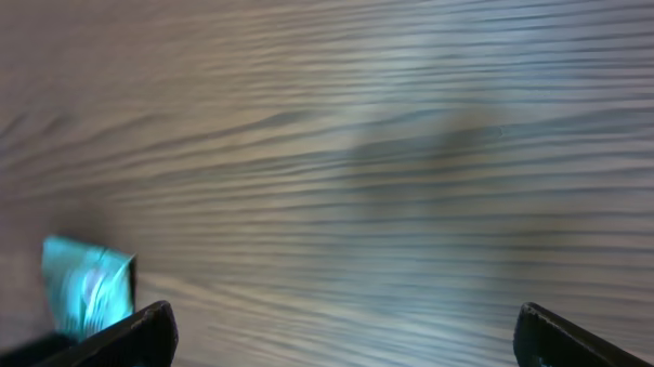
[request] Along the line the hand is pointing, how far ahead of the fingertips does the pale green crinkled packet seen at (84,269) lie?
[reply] 14.6 cm
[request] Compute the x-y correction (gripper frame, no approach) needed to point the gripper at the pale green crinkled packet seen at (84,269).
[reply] left: 20.0 cm / down: 9.3 cm
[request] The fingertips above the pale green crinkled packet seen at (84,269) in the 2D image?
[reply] no
